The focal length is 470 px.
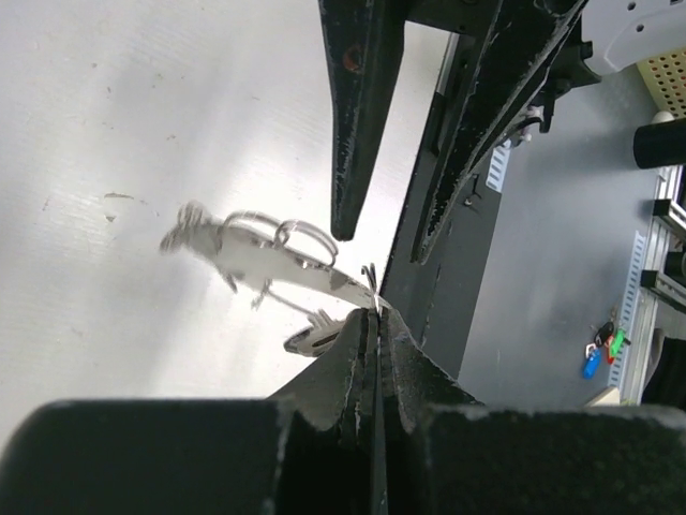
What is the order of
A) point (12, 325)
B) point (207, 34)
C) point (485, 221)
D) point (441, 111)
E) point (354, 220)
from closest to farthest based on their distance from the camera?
point (354, 220), point (12, 325), point (207, 34), point (441, 111), point (485, 221)

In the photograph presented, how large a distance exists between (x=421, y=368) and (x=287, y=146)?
32.7cm

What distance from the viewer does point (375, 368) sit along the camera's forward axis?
0.319ft

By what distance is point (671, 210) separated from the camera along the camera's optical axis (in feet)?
2.385

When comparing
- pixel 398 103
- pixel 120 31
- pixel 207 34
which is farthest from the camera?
pixel 398 103

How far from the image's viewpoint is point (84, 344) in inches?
12.71

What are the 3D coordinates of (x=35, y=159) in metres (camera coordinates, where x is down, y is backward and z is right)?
(-0.061, -0.307, -0.191)

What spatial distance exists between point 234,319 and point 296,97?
0.190 metres

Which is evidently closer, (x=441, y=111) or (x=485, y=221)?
(x=441, y=111)

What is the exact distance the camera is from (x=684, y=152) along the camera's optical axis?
25.69 inches

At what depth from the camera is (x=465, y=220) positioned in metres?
0.502

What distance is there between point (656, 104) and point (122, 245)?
0.816 meters

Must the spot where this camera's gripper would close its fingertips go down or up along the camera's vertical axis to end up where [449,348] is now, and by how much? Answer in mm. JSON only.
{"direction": "down", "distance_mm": 78}

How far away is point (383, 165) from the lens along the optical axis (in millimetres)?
444

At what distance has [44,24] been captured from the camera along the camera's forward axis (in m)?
0.308

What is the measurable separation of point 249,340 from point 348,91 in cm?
29.5

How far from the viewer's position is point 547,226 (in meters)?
0.582

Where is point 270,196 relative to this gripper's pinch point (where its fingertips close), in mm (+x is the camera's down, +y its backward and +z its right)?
(-69, -238, -70)

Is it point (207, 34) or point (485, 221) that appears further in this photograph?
point (485, 221)

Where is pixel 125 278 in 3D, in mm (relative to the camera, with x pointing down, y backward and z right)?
(15, -335, -149)

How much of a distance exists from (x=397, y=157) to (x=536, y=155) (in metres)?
0.225

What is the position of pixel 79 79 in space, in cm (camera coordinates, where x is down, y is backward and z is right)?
(-11.6, -31.7, -17.0)

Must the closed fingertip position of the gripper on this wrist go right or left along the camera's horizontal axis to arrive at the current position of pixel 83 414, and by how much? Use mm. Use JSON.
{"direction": "left", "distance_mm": 31}

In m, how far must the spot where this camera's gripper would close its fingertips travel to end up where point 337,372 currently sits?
0.059

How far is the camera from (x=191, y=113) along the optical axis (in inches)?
13.93

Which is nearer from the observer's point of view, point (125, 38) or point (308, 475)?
point (308, 475)

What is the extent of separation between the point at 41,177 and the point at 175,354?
0.145 m
